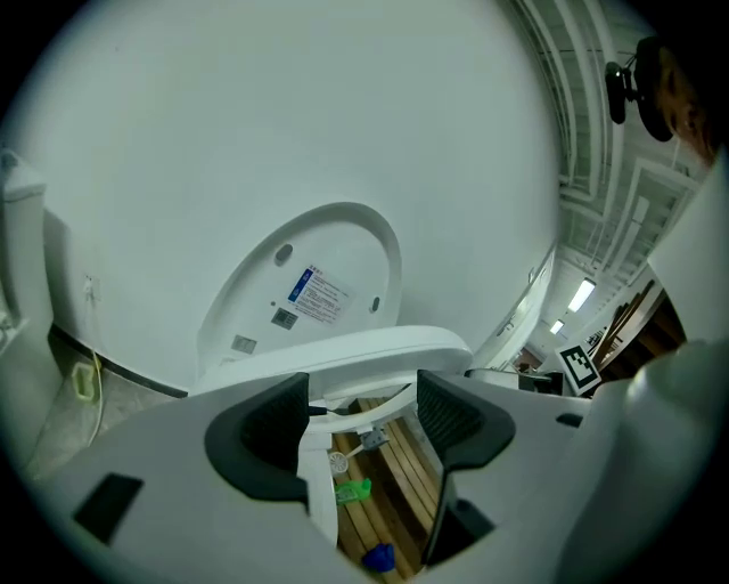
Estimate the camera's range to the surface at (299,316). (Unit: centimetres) About 38.7cm.
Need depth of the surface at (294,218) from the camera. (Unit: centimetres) About 28.3cm.
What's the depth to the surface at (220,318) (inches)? About 11.7in.
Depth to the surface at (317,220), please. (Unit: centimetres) About 34.2cm.
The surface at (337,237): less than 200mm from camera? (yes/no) No.
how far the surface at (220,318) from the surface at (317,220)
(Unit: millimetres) About 289mm.
